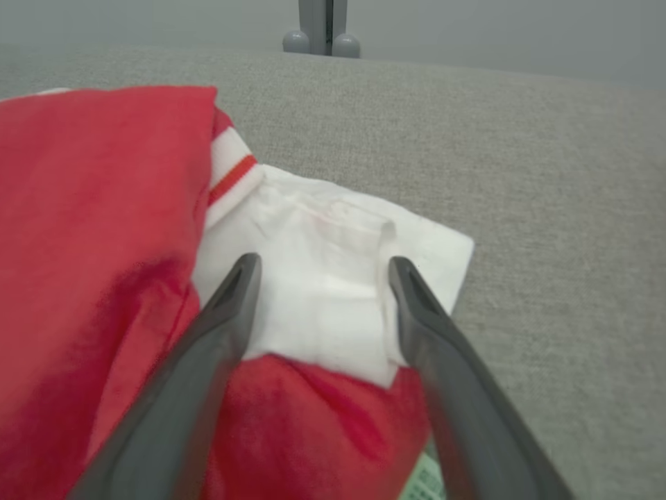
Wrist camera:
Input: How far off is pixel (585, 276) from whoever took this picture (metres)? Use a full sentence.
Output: The z-distance from the camera to pixel (585, 276) is 0.122 metres.
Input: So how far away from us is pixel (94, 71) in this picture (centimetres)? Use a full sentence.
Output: Relative to the camera, pixel (94, 71) sits at a depth of 20.2 centimetres.
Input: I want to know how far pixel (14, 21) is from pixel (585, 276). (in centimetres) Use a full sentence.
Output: Going straight from pixel (14, 21) to pixel (585, 276) covers 78.2 centimetres.
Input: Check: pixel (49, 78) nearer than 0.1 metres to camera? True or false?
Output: False
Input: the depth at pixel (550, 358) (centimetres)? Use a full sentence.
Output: In camera coordinates, pixel (550, 358) has a depth of 10.5 centimetres.
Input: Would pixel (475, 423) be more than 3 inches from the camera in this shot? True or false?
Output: False
